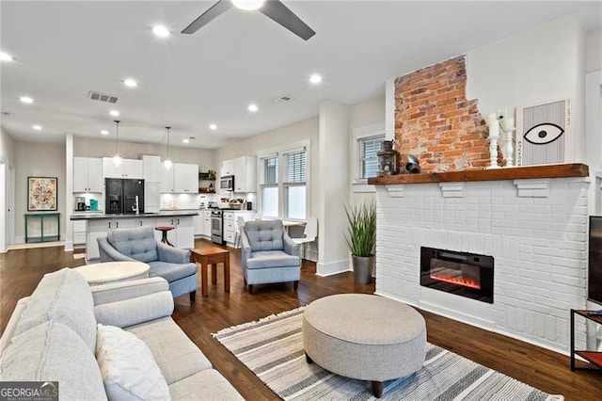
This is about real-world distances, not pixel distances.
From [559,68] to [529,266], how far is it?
1810 mm

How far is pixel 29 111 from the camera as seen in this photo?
5.46 metres

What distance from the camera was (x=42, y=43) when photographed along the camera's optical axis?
3115 millimetres

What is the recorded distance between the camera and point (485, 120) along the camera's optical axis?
3.23 metres

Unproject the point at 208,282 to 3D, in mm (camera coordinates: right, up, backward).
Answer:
(-1371, -1218, -4520)

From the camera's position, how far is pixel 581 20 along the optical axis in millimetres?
2672

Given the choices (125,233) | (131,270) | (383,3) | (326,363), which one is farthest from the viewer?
(125,233)

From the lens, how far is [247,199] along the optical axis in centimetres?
823

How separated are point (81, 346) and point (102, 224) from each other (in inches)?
221

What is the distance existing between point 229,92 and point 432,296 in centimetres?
396

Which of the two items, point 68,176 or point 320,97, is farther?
point 68,176

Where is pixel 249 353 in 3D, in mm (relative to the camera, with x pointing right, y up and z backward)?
(-427, -1273, -2543)

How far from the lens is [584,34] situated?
2801mm

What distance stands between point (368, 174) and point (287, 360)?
349cm

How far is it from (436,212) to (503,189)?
717 millimetres

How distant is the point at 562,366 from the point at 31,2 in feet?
16.7

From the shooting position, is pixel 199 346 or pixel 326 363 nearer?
pixel 326 363

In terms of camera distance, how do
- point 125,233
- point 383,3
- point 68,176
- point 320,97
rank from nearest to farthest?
point 383,3
point 125,233
point 320,97
point 68,176

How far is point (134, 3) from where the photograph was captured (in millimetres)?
2484

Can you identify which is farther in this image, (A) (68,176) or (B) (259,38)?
(A) (68,176)

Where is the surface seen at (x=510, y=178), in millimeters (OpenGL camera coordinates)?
(1935, 204, -2824)

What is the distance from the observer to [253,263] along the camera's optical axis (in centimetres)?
402

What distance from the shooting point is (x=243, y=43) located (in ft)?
10.4
